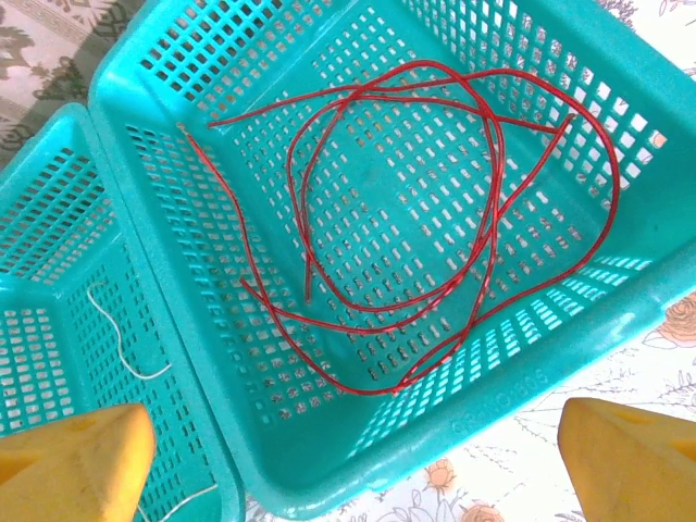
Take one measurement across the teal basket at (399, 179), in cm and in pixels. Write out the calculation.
Physical span ≈ 27.3 cm
Opposite edges: (163, 290), (672, 65)
Apparent span = √((672 − 163)² + (290 − 65)²) = 557 px
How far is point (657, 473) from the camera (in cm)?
6.6
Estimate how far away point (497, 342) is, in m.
0.223
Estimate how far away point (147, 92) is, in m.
0.341
